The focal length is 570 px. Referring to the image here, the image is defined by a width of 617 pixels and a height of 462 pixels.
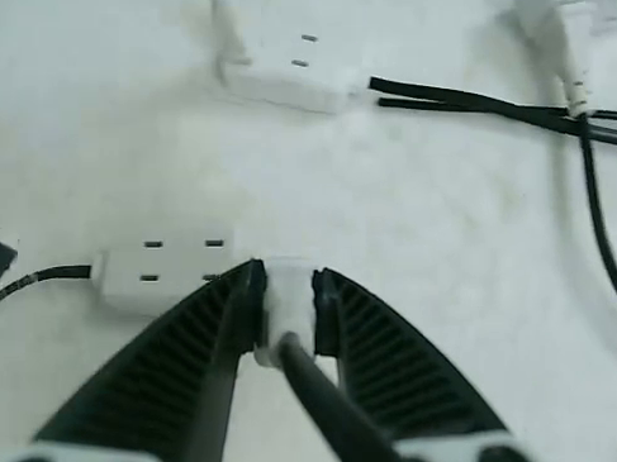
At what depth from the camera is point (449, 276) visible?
20.3 cm

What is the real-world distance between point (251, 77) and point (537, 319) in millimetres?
145

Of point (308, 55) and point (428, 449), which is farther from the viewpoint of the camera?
point (308, 55)

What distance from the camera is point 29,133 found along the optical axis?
0.782ft

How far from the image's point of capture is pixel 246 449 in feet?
0.619

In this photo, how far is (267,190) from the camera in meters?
0.220

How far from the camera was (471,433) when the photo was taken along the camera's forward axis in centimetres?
8.4

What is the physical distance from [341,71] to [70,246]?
0.128m

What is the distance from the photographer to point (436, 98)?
0.739 ft

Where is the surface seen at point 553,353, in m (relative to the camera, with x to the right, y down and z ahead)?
(0.081, 0.041, 0.191)

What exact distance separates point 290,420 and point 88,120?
14.7cm

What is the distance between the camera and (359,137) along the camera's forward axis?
0.739 feet

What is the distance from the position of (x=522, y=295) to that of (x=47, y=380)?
167mm

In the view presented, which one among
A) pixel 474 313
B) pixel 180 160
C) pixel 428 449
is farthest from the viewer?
pixel 180 160

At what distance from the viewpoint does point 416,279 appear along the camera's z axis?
0.203 m

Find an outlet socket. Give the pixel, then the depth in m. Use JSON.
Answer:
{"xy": [164, 266], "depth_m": 0.210}

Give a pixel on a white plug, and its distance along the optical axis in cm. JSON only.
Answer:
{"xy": [290, 313], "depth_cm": 12.3}

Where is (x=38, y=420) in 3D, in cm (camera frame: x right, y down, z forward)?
(-9.1, 6.4, 19.7)

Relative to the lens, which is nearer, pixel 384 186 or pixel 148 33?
pixel 384 186
